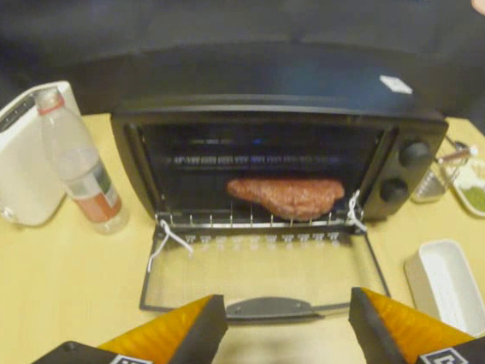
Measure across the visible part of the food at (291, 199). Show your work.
True size ≈ 11.3 cm
Edge pixels: (237, 198), (338, 200)
Size in pixels = √((338 - 237)² + (200 - 198)²) = 101 px
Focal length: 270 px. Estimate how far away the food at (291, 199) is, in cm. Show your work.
Distance = focal length × true size / size in pixels = 270 × 11.3 / 101 = 30.2 cm
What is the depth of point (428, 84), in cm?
59.2
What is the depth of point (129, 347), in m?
0.077
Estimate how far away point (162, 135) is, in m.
0.239
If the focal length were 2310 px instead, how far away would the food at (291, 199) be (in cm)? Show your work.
Distance = focal length × true size / size in pixels = 2310 × 11.3 / 101 = 258.4 cm
